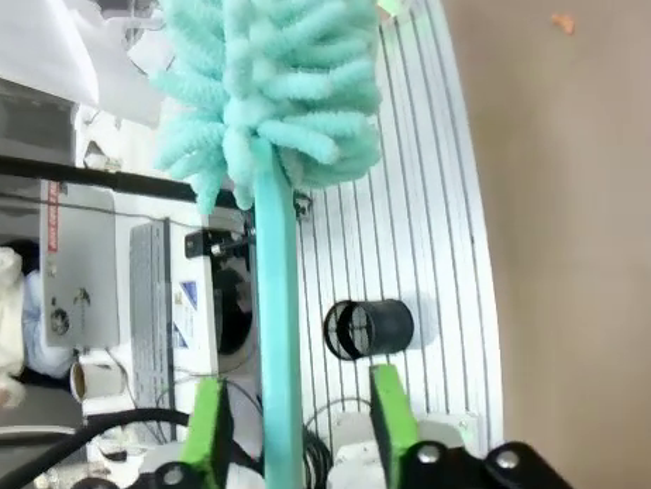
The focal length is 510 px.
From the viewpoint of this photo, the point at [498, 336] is 0.49 meters away.
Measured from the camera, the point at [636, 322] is 0.37 meters away.
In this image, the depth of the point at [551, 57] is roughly 0.45 meters.
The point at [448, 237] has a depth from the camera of 0.55 meters.
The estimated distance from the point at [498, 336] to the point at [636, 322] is 0.15 meters.
